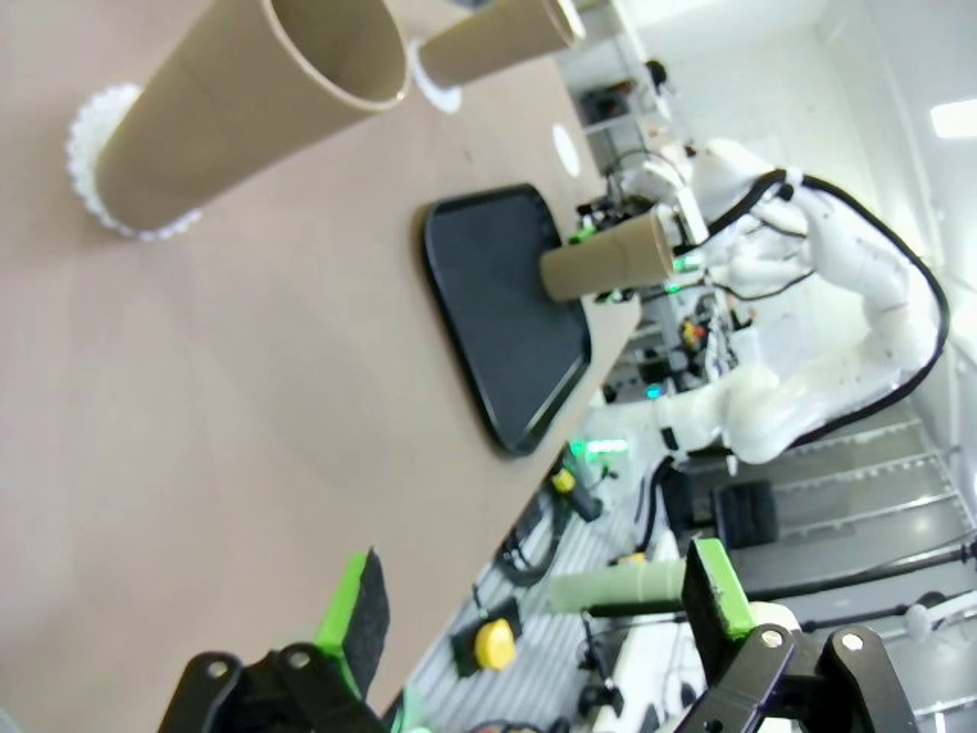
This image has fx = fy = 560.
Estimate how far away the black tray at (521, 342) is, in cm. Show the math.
Physical size ≈ 26.2 cm
Edge pixels: (474, 196), (550, 424)
Apparent size = √((550 - 474)² + (424 - 196)²) = 240 px
Distance = focal length × physical size / apparent size = 560 × 26.2 / 240 = 61.1 cm
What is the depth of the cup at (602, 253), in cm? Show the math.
Physical size ≈ 7.2 cm
Edge pixels: (596, 234), (614, 289)
Apparent size = √((614 - 596)² + (289 - 234)²) = 58 px
Distance = focal length × physical size / apparent size = 560 × 7.2 / 58 = 69.5 cm
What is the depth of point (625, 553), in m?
1.18
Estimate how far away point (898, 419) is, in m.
3.92
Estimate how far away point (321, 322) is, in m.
0.36
